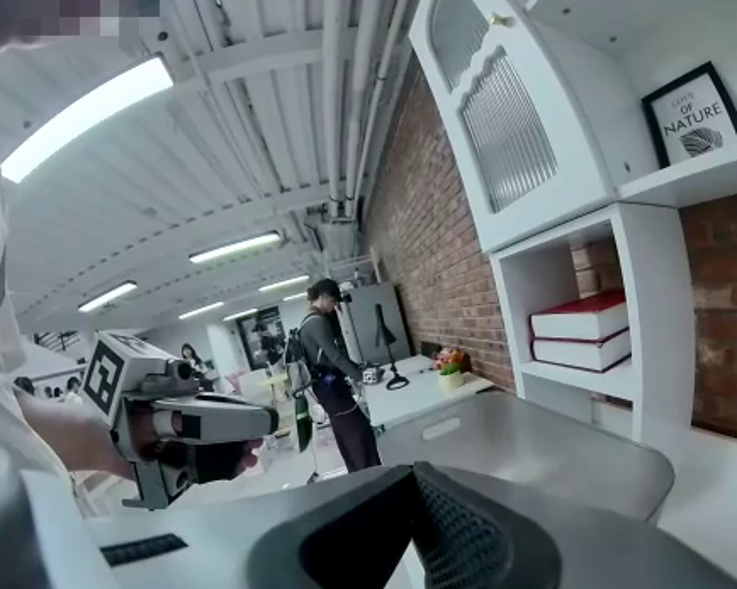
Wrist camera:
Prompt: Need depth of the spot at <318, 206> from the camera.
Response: 3657 mm.

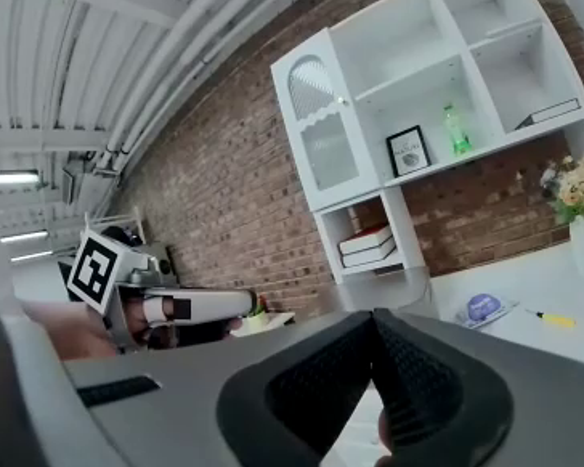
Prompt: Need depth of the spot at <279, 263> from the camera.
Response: 1573 mm.

